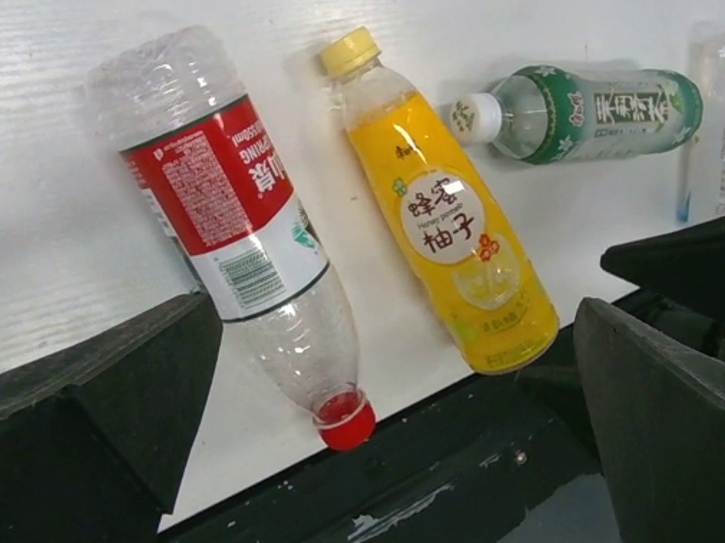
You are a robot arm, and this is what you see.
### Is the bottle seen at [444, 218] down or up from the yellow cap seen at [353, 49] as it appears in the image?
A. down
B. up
A.

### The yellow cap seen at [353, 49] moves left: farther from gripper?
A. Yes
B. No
A.

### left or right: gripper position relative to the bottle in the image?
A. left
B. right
A.

